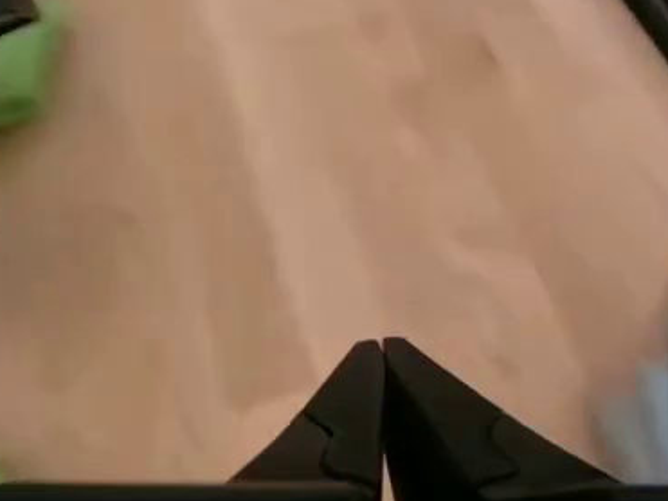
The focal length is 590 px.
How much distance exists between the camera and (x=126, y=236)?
34.8 cm

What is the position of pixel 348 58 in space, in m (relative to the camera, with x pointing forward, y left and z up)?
(0.410, -0.010, 0.134)

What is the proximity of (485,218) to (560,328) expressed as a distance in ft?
0.25

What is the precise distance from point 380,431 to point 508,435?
0.049 ft

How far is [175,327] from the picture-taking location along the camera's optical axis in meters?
0.32

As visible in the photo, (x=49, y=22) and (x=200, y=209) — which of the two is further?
(x=49, y=22)

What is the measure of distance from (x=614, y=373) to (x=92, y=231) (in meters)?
0.31

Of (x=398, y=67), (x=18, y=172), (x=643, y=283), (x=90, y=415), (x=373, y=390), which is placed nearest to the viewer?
(x=373, y=390)

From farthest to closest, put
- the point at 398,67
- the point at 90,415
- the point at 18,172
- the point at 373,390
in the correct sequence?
the point at 398,67, the point at 18,172, the point at 90,415, the point at 373,390

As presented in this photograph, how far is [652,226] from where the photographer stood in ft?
1.15

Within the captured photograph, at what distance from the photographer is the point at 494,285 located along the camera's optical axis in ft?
1.10

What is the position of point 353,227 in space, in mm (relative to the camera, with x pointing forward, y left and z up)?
(351, -12, 13)

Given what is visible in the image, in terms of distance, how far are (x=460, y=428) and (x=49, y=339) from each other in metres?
0.30

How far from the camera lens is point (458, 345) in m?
0.32

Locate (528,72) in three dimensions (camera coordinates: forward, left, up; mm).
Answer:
(404, -133, 121)

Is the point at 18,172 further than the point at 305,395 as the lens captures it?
Yes

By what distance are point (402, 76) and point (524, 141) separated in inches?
3.68

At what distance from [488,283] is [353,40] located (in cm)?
20.2

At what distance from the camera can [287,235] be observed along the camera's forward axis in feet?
1.15

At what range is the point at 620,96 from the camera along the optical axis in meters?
0.40

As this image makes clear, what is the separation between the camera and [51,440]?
296 mm

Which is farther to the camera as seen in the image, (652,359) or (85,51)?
(85,51)

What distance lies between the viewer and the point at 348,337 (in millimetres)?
321
